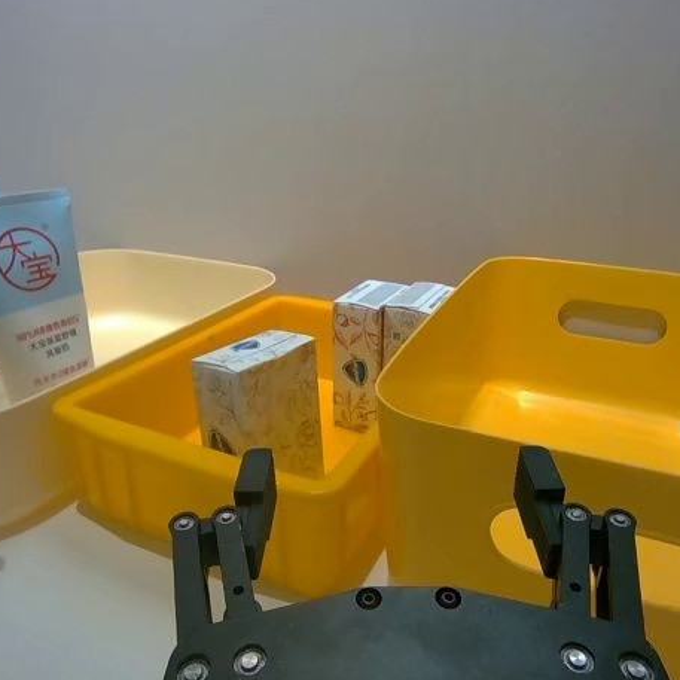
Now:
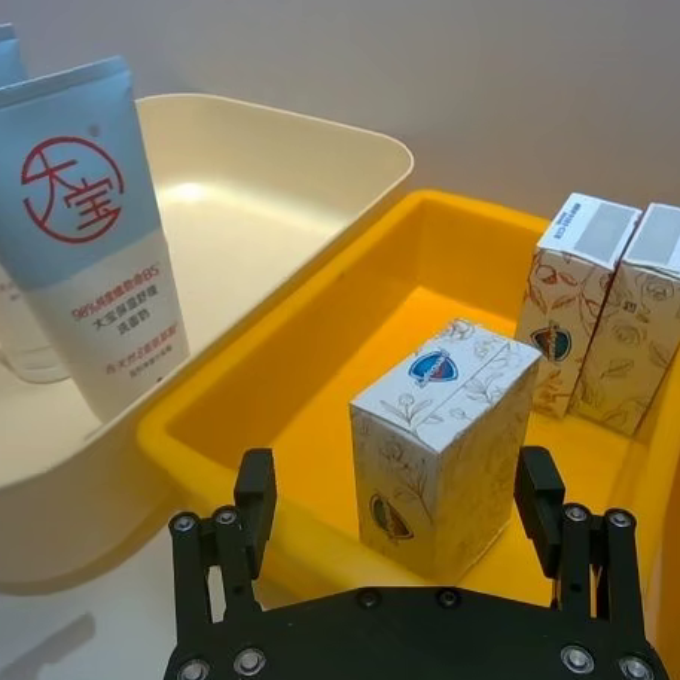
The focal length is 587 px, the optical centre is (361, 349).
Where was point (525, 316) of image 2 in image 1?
[337, 353]
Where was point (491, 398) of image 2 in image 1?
[277, 354]
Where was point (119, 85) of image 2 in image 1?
[63, 203]
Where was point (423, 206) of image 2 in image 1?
[278, 304]
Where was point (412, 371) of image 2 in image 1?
[233, 347]
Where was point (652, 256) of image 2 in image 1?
[405, 302]
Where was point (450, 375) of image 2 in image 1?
[254, 347]
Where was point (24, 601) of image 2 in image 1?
out of view
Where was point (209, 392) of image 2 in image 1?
[106, 389]
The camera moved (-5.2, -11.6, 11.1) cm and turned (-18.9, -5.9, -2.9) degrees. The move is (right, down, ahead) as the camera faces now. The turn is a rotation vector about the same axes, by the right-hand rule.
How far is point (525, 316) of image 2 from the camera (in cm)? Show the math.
Match in image 1: (337, 353)
Lens distortion: small
With the camera's turn undone = (337, 353) rotated by (18.9, 5.9, 2.9) degrees = (403, 153)
Parallax in y = 153 - 316 = -163 px
Pixels from centre = 153 - 349 = -196 px
Depth = (focal length × move down - pixels from centre × move ahead) / parallax = (587 × (-11.6) - (-196) × 11.1) / (-163) = (-6809.2 - (-2175.6)) / (-163) = -4633.6 / (-163) = 28.4 cm
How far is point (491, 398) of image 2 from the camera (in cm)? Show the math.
Match in image 1: (277, 354)
Lens distortion: small
With the camera's turn undone = (277, 354) rotated by (18.9, 5.9, 2.9) degrees = (341, 151)
Parallax in y = 151 - 398 = -247 px
Pixels from centre = 151 - 349 = -198 px
Depth = (focal length × move down - pixels from centre × move ahead) / parallax = (587 × (-11.6) - (-198) × 11.1) / (-247) = (-6809.2 - (-2197.8)) / (-247) = -4611.4 / (-247) = 18.7 cm
